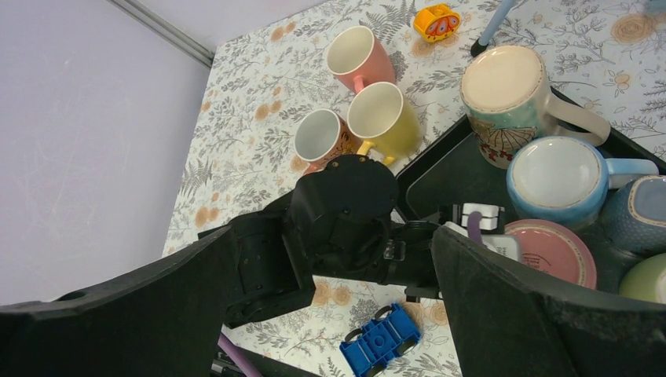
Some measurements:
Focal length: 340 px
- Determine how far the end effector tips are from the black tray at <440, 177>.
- 0.356 meters
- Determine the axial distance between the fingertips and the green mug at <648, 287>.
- 0.026 meters
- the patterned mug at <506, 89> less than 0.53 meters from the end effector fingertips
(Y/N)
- Y
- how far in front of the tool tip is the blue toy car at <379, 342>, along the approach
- 0.046 meters
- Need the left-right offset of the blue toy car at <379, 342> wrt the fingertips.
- 0.055 meters right
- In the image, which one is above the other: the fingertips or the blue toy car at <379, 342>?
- the fingertips
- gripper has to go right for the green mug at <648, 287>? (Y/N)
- Y
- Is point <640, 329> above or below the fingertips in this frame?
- below
